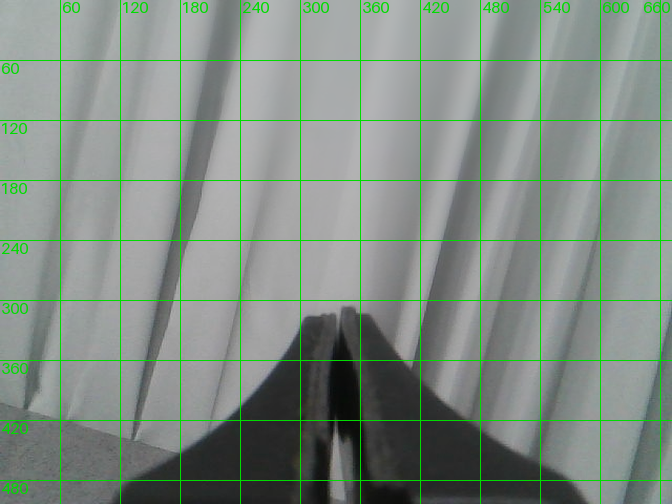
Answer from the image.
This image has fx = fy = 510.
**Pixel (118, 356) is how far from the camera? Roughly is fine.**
approx. 65cm

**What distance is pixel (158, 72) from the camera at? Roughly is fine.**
approx. 66cm

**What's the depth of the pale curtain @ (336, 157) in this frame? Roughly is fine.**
approx. 69cm

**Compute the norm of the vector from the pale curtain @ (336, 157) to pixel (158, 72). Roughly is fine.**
approx. 25cm

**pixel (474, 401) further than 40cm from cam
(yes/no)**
yes

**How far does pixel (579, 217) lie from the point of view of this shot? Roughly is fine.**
approx. 68cm

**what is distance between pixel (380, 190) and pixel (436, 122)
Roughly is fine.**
approx. 13cm

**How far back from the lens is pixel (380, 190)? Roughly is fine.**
approx. 67cm

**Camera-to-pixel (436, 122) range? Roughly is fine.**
approx. 71cm

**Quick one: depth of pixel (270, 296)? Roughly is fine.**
approx. 69cm

